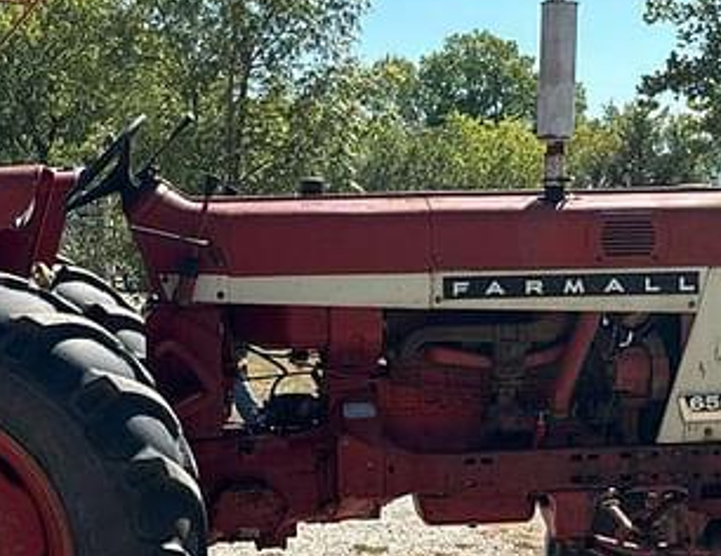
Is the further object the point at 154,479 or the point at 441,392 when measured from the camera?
the point at 441,392

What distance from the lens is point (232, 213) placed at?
4224 millimetres

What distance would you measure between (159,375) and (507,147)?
45.3m

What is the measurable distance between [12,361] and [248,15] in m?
16.6

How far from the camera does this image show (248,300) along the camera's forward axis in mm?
4185

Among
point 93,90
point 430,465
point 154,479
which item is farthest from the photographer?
point 93,90

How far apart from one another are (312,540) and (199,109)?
13.6 meters

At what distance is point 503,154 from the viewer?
156ft

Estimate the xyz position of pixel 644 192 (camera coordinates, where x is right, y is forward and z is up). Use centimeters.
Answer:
(90, 443, 27)

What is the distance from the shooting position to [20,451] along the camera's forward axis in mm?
3363

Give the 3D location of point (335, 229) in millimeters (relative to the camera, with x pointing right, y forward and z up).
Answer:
(-77, 4183, 146)

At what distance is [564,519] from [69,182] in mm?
1843

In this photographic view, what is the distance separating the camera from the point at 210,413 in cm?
428

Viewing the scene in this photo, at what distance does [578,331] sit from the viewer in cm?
432

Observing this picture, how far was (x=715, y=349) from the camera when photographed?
4.34 m

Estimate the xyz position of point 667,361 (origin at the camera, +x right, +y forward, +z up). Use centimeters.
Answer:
(97, 438, -27)

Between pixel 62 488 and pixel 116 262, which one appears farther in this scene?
pixel 116 262

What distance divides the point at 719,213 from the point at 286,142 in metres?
15.5

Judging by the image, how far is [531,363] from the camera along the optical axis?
4.39m

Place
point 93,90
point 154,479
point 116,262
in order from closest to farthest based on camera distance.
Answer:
point 154,479 → point 116,262 → point 93,90

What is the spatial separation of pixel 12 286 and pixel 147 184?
2.81ft

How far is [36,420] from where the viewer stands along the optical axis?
10.9ft
